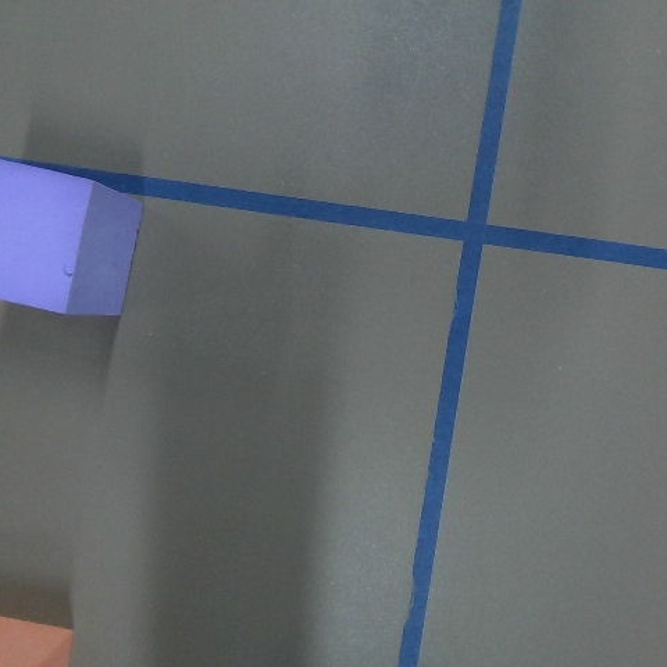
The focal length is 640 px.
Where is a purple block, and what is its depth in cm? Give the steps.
Pixel: (36, 236)
Edge pixels: (25, 305), (55, 172)
Size in the image = sqrt((55 - 25)**2 + (305 - 172)**2) = 136 px
True size ~ 6.0 cm
Depth = focal length * true size / size in the image = 640 * 6.0 / 136 = 28.2 cm
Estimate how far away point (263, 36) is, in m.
0.34
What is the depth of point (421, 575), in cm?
33.5
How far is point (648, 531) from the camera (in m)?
0.33
